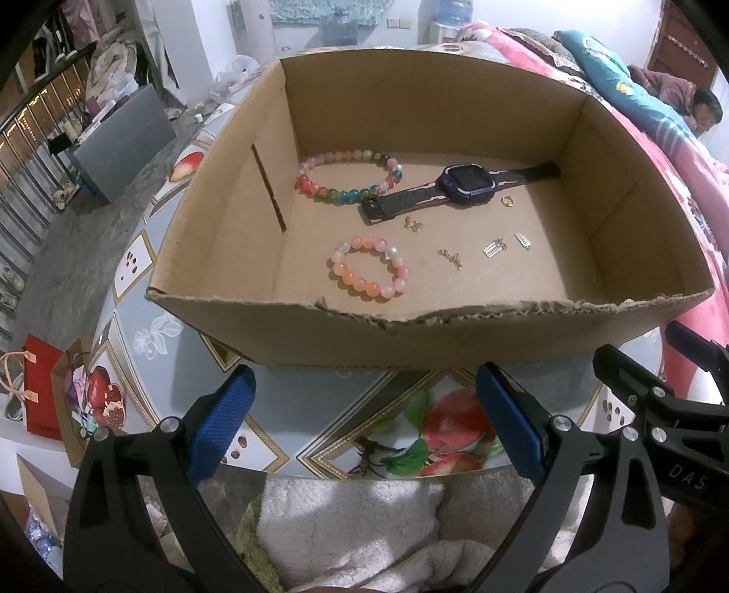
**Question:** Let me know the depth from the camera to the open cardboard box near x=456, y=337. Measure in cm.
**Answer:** Approximately 9.0 cm.

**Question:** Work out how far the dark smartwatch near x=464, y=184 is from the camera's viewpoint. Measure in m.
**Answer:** Roughly 0.220 m.

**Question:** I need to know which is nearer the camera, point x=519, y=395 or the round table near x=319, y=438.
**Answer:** Point x=519, y=395 is the nearer one.

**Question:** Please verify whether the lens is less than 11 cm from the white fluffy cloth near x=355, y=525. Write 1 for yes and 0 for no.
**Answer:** 0

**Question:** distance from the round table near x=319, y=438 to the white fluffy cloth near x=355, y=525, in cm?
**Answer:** approx 7.8 cm

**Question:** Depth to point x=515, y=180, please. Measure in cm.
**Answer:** Roughly 23.9 cm.

